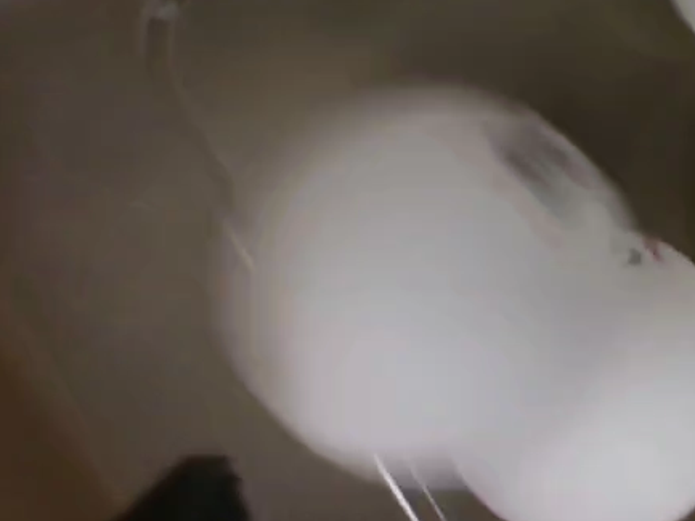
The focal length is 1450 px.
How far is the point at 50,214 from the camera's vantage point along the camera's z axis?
193 millimetres

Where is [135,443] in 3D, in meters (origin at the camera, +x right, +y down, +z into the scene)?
(-0.027, 0.024, 0.199)

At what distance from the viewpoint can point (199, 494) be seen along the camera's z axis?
0.357 ft

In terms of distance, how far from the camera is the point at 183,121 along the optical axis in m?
0.19

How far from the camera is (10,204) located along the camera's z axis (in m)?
0.19

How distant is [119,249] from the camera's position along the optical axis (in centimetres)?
19.5

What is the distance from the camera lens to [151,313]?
19.6 centimetres

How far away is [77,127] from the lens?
0.629 feet

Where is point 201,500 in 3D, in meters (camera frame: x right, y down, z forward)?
(-0.010, 0.017, 0.108)

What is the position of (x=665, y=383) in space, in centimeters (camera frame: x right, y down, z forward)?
(3.7, 1.4, 16.6)

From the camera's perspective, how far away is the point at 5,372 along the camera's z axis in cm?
19.4

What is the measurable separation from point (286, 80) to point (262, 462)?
52 millimetres

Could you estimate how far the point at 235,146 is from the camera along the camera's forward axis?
19.5 cm
